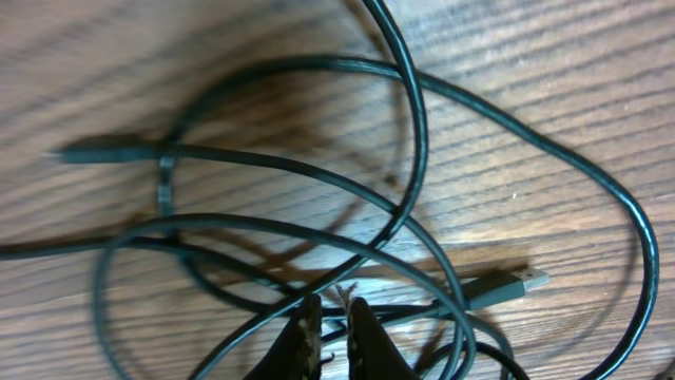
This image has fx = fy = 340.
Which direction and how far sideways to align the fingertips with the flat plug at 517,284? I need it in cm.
Right: 8.0 cm

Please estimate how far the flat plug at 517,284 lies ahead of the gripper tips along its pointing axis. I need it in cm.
4.6 cm

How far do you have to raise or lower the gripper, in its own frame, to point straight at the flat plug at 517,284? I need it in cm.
Down: 3.1 cm

